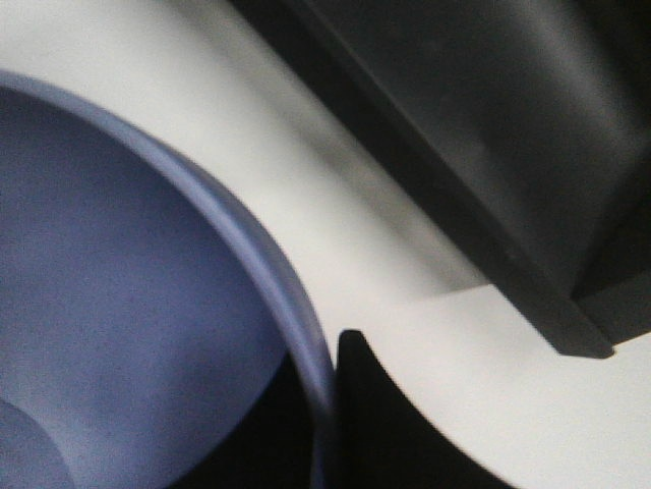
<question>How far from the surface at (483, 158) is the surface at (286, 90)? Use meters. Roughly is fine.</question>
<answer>The actual distance between the surface at (286, 90) and the surface at (483, 158) is close to 0.12 m.</answer>
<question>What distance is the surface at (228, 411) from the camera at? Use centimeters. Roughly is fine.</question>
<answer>In this image, the depth of the surface at (228, 411) is roughly 15 cm.</answer>
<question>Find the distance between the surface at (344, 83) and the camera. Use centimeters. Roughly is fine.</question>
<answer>The surface at (344, 83) sits 21 cm from the camera.</answer>
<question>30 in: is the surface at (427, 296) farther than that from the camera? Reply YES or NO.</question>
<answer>NO</answer>
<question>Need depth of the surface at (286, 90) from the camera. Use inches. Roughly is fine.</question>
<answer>The surface at (286, 90) sits 11 in from the camera.</answer>
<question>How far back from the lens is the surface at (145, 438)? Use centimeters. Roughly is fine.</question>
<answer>Seen from the camera, the surface at (145, 438) lies at a depth of 15 cm.</answer>
